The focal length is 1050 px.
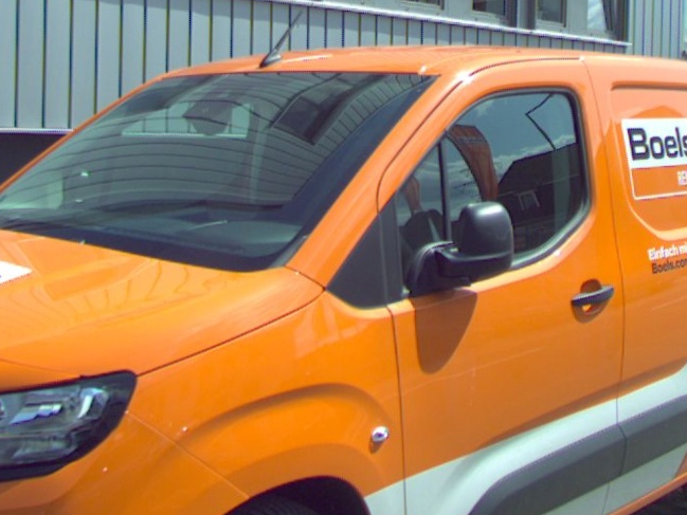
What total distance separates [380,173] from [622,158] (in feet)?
3.83

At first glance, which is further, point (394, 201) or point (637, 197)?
point (637, 197)

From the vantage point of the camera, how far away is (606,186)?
11.6 feet

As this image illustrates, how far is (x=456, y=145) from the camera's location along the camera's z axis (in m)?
2.87

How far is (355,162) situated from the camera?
2.73 meters

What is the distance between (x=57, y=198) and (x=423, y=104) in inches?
55.4

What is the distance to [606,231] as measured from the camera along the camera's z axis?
345 centimetres

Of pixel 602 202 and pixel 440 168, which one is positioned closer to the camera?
pixel 440 168

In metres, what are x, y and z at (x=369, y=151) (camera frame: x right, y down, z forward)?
(0.06, -0.27, 2.79)

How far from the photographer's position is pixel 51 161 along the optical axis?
3.59 m

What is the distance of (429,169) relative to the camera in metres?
2.97

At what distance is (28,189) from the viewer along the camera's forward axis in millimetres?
3564

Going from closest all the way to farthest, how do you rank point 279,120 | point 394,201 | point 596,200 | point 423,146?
point 394,201, point 423,146, point 596,200, point 279,120

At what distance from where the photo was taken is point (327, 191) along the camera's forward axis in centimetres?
277

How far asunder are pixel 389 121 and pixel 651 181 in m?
1.27

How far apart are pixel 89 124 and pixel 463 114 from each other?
56.1 inches

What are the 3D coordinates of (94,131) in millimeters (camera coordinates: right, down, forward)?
(-895, -435, 3674)

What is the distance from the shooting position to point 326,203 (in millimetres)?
2685

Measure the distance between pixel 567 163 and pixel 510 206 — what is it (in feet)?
2.32

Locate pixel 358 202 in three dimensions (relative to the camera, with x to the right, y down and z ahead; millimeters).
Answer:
(31, -138, 2690)

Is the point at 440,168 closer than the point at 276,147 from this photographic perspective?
Yes

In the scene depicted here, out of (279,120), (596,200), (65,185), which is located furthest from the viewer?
(279,120)

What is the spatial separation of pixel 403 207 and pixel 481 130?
11.7 inches
